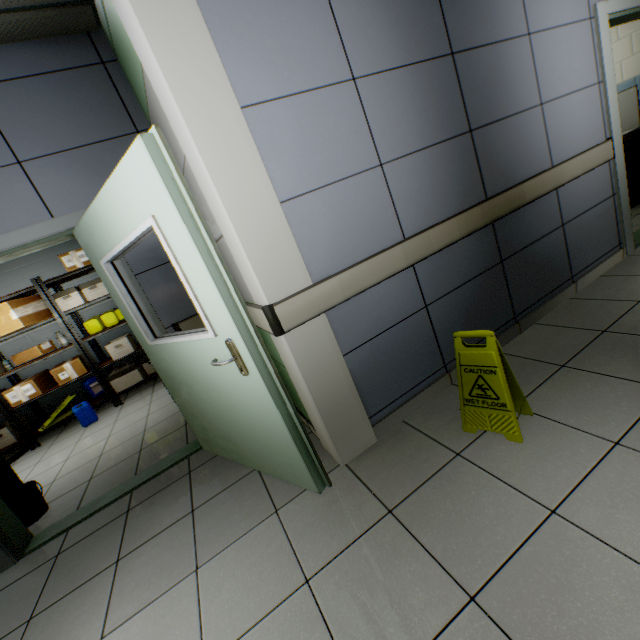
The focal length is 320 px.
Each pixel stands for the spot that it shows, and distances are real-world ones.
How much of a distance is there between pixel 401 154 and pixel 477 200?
2.38 feet

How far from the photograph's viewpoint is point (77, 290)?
5004mm

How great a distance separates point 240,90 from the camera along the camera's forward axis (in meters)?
1.61

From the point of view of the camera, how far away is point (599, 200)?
2.96 metres

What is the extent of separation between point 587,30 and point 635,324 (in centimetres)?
246

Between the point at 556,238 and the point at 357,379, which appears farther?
the point at 556,238

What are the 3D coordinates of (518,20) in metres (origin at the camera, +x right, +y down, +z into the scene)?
(1.44, -2.17, 2.32)

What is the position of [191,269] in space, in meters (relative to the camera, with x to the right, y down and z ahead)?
(-0.63, -0.25, 1.58)

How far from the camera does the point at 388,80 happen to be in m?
1.94

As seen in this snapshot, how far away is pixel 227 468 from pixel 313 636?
144 cm

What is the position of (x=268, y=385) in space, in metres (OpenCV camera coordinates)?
(-0.27, 0.34, 1.68)

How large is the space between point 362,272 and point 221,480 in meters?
1.86

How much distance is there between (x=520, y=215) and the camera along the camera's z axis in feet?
8.34

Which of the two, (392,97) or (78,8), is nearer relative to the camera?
(392,97)

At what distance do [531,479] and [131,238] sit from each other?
2.39 metres

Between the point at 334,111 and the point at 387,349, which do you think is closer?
the point at 334,111

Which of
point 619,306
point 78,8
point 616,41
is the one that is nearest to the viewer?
point 78,8

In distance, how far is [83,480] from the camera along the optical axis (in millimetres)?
3289

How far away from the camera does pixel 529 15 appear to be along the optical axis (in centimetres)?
236

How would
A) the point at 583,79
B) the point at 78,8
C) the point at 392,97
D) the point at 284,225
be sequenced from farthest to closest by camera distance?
1. the point at 583,79
2. the point at 78,8
3. the point at 392,97
4. the point at 284,225

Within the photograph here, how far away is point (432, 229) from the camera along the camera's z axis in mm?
2131

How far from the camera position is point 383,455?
2.01 meters

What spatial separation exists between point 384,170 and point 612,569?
210 cm
